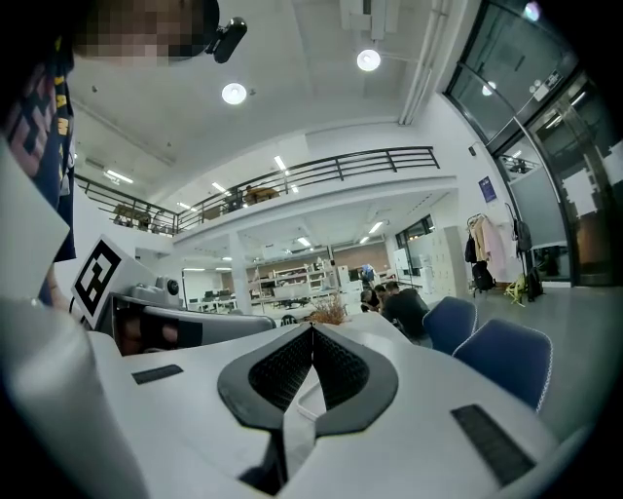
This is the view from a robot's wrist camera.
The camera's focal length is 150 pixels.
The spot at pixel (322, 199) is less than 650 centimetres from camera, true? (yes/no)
Yes.
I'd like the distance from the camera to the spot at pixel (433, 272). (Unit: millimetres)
3347 millimetres.
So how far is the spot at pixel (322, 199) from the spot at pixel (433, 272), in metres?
3.520 metres.
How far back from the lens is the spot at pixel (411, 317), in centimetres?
150.8 centimetres.
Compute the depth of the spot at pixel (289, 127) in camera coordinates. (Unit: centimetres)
310.8 centimetres.
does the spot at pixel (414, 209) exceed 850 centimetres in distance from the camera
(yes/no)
No.
